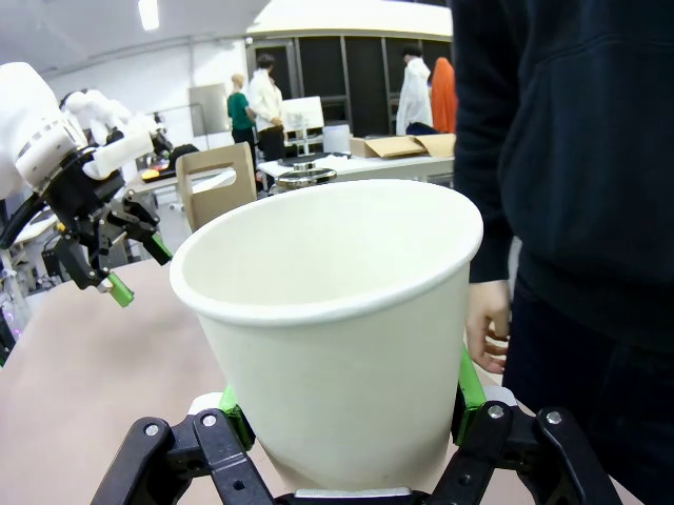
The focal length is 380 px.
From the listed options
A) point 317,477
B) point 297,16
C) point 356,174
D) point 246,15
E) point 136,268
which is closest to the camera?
point 317,477

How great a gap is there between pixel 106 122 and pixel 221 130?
4.05m

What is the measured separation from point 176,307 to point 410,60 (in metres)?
3.51

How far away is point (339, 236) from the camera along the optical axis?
0.462 ft

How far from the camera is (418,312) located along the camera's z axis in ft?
0.24

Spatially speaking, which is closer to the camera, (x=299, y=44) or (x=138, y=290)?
(x=138, y=290)

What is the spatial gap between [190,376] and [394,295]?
397 mm

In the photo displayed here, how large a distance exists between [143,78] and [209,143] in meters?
1.59

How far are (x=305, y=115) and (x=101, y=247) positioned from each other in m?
4.96

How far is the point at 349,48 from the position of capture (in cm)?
629.4

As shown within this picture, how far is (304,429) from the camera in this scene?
84mm

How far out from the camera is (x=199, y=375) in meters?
0.40

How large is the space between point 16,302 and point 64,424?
6.730 ft

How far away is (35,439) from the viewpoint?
0.29 metres

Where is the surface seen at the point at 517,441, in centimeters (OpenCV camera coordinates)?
(4.7, 4.8, 8.6)

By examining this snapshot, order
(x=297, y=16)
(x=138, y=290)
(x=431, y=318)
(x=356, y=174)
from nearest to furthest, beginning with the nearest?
(x=431, y=318) → (x=138, y=290) → (x=356, y=174) → (x=297, y=16)

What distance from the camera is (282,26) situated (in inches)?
219.36

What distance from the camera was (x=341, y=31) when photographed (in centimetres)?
599.8

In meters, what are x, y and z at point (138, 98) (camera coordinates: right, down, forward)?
(-3.157, -2.577, 5.157)

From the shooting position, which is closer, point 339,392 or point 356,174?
point 339,392

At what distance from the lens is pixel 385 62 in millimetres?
6632

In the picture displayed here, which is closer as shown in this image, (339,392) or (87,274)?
(339,392)

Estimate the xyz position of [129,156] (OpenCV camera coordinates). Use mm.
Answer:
(-206, -103, 331)
